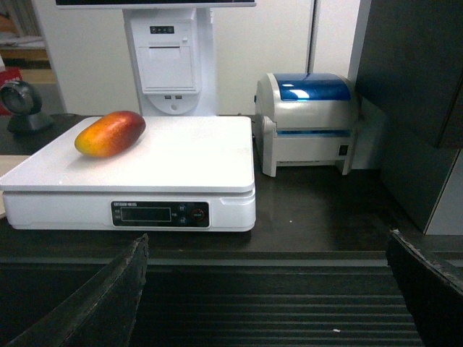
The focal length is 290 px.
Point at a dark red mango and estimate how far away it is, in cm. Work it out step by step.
Position in the image: (109, 134)
Edges: (84, 154), (140, 115)
Apparent size = sqrt((140 - 84)^2 + (154 - 115)^2) = 68 px
Real size: about 10.9 cm
Depth = focal length * real size / apparent size = 290 * 10.9 / 68 = 46.5 cm
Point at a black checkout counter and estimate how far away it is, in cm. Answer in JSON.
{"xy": [318, 217], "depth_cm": 46.5}
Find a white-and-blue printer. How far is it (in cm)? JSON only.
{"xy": [307, 118], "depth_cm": 51.3}
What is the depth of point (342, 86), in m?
0.524
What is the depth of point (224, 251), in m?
0.399
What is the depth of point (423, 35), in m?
0.326
